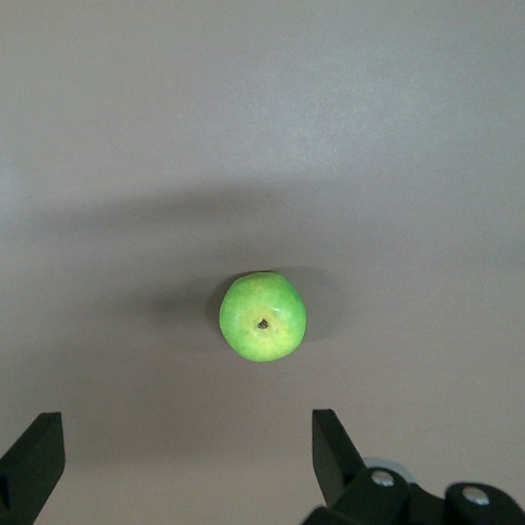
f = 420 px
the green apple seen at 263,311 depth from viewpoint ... 35.7 centimetres
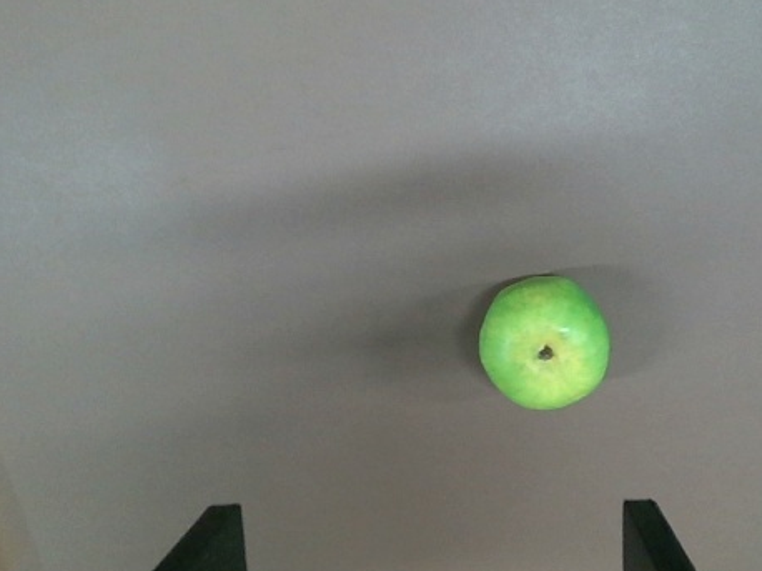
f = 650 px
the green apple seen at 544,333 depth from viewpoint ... 36.4 centimetres
